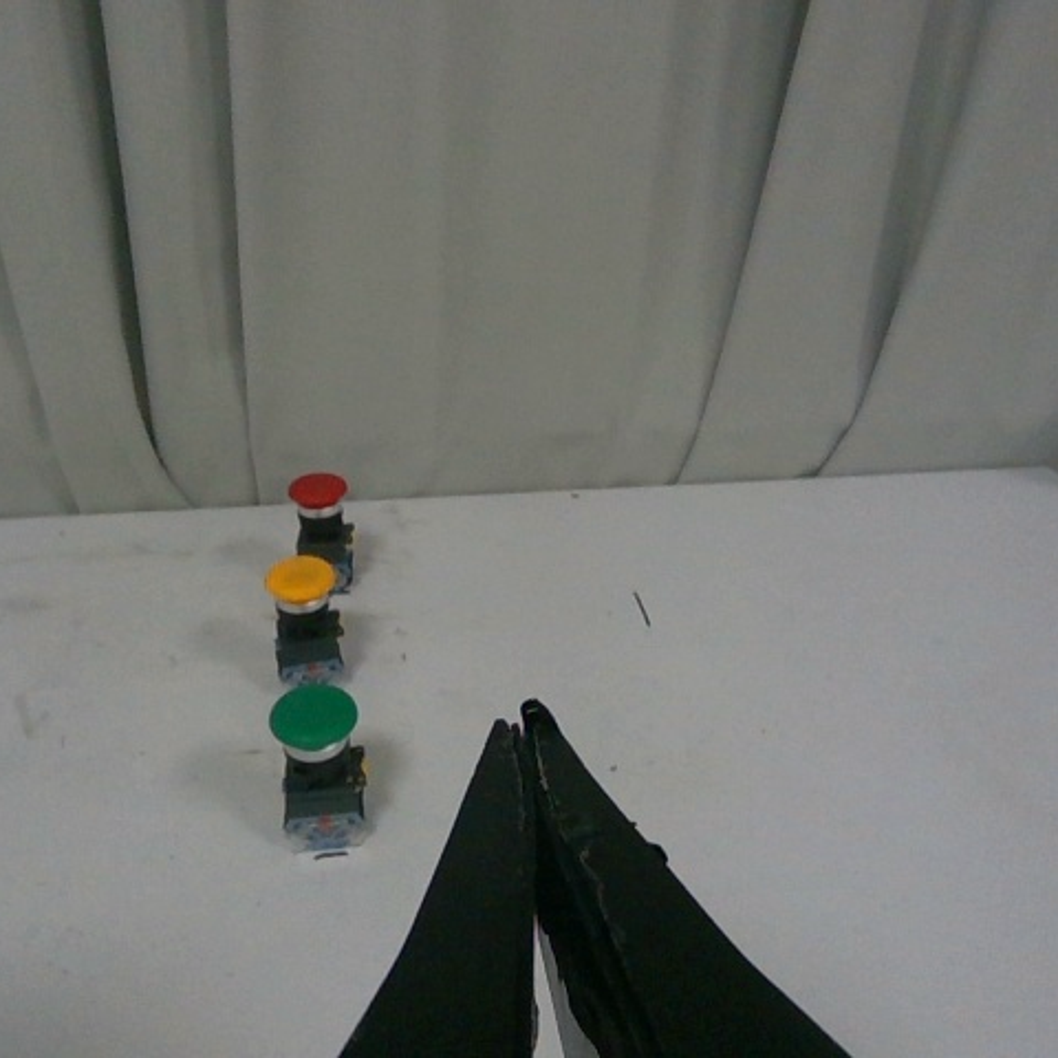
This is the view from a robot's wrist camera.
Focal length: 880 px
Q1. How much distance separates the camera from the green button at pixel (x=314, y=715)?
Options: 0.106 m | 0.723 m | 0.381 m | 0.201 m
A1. 0.381 m

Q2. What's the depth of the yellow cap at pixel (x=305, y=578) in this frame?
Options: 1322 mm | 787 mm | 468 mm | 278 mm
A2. 468 mm

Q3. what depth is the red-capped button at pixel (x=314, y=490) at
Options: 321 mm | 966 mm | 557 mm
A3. 557 mm

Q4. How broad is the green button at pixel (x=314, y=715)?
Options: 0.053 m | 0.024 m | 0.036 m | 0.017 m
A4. 0.036 m

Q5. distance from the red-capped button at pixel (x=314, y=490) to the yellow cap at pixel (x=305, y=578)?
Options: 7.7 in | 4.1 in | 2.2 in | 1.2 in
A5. 4.1 in

